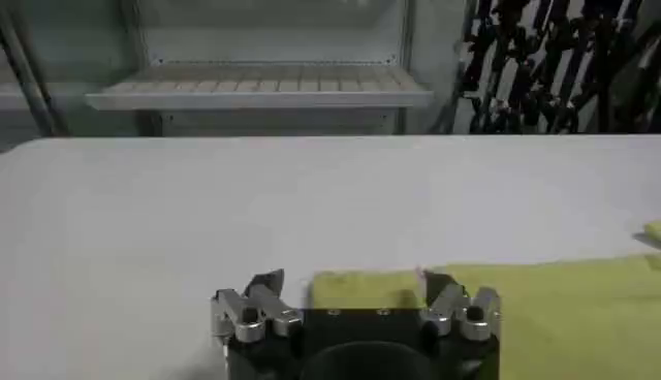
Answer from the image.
Let me check the distance from the white tabletop at (257, 195) to the point at (100, 333). Roughly is fine.
7in

Which is at a greater distance from the camera, the point at (535, 109) or the white tabletop at (257, 195)?
the point at (535, 109)

Between the point at (514, 30) and the point at (100, 333), which is at greater depth?
the point at (514, 30)

How far back from the lens is the point at (428, 163)? Roughly is fine.
16in

Taking depth into account, what's the distance between the point at (81, 60) and the point at (418, 192)? Roughly is fine.
38in

how much further is the point at (81, 60) than the point at (418, 192) from the cam
Roughly is fine.
20in

Let me know the depth of the point at (475, 207). Roughly is fine.
13in

